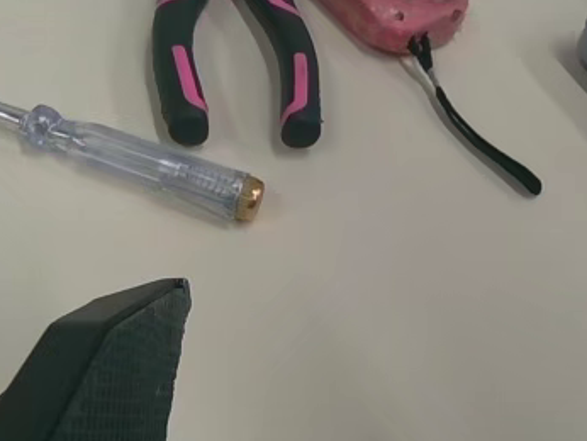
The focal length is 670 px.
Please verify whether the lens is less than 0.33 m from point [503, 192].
yes
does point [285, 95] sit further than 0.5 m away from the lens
no
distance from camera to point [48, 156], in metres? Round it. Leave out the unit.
0.19
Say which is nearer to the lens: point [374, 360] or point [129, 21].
point [374, 360]
